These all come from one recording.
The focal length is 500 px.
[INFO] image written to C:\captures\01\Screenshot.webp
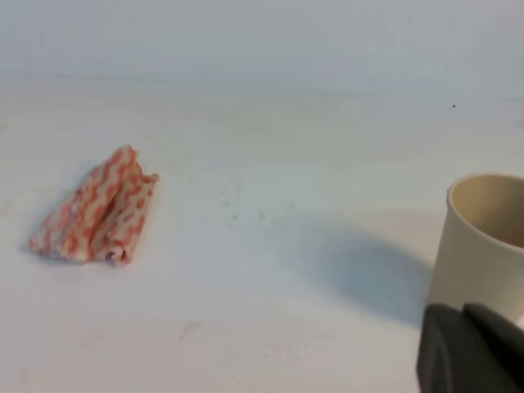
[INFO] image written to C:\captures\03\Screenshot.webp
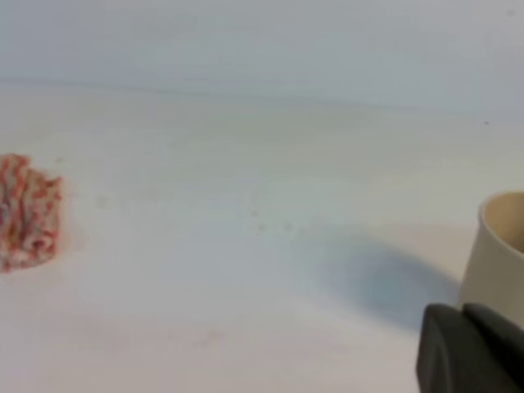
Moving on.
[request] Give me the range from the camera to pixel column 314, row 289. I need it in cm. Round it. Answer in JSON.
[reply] {"answer_cm": 35}
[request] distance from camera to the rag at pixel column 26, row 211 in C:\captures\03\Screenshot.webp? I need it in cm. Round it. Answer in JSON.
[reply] {"answer_cm": 36}
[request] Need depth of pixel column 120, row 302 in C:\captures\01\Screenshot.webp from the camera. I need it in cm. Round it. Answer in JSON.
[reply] {"answer_cm": 32}
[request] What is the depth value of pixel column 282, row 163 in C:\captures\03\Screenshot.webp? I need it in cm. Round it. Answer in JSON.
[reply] {"answer_cm": 48}
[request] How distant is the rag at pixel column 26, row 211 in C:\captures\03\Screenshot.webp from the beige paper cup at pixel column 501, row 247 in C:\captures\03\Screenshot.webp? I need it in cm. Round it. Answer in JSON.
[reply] {"answer_cm": 31}
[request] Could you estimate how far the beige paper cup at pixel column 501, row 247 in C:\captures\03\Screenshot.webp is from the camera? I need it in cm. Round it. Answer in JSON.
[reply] {"answer_cm": 26}
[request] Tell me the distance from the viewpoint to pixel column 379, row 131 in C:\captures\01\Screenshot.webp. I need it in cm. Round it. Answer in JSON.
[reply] {"answer_cm": 52}
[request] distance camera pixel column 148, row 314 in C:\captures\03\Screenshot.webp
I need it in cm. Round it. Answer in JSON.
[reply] {"answer_cm": 32}
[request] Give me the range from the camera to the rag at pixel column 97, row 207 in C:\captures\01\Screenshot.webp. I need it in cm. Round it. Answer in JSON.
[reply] {"answer_cm": 37}
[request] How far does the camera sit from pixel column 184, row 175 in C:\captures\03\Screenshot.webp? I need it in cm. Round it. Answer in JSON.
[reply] {"answer_cm": 45}
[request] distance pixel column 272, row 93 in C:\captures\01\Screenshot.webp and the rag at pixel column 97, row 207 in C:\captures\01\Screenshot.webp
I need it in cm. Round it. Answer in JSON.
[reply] {"answer_cm": 28}
